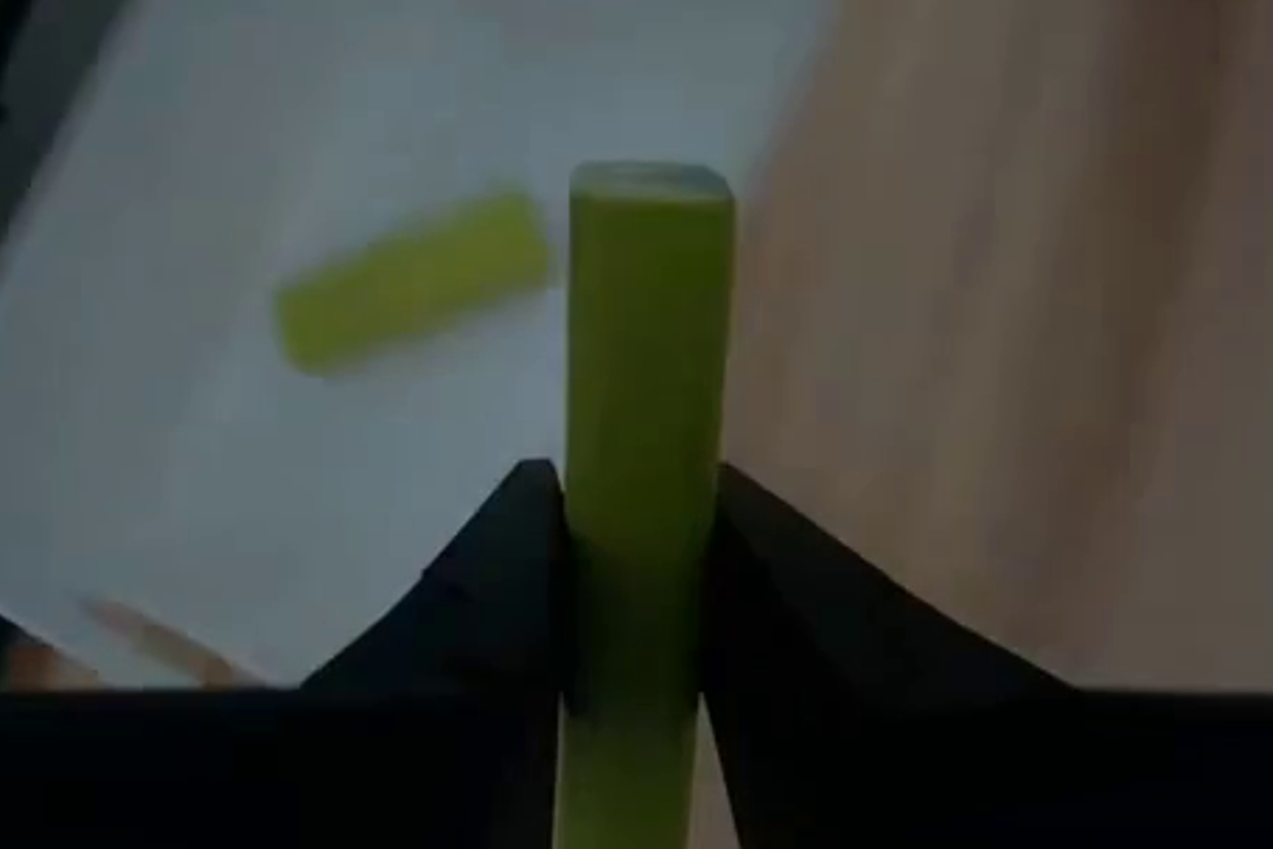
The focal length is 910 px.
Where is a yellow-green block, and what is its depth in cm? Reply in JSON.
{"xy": [649, 374], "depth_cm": 8.1}
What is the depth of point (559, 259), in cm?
25.3
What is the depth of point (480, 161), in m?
0.264
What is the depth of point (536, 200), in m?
0.253
